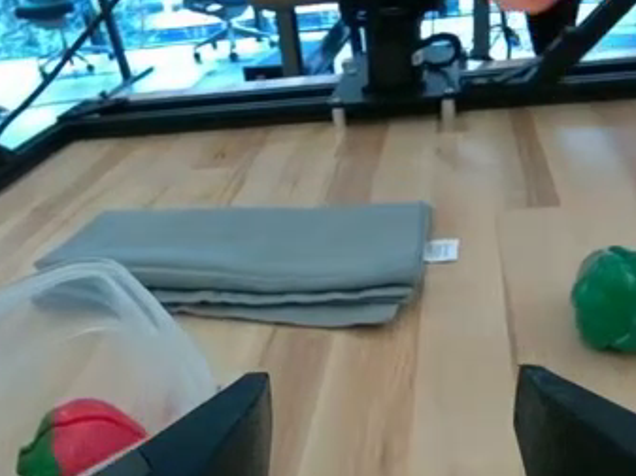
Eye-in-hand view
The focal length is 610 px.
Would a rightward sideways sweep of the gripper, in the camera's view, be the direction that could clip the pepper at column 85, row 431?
no
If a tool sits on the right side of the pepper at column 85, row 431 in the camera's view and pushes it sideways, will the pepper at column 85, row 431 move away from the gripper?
yes
